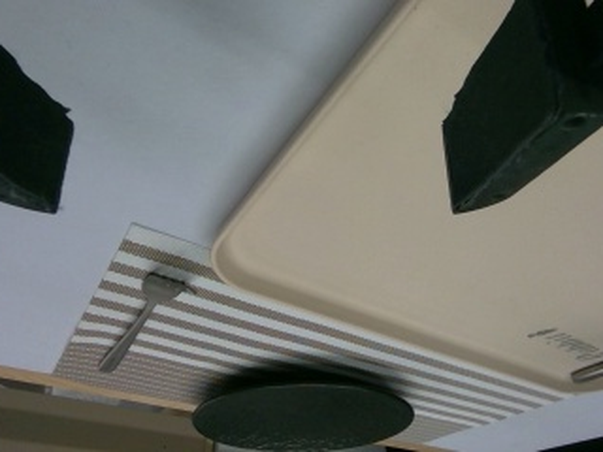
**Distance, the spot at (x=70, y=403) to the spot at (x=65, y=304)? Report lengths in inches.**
48.6 inches

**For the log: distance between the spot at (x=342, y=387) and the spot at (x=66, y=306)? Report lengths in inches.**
8.3 inches

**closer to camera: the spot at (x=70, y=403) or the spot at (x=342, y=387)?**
the spot at (x=342, y=387)

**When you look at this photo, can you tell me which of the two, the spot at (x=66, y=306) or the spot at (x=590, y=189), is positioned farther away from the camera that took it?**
the spot at (x=66, y=306)

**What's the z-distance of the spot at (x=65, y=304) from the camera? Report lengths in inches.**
10.4 inches

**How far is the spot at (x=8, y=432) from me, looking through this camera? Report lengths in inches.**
44.1 inches

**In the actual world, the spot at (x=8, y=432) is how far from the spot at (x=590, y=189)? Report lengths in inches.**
57.2 inches

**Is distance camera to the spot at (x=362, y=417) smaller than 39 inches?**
yes

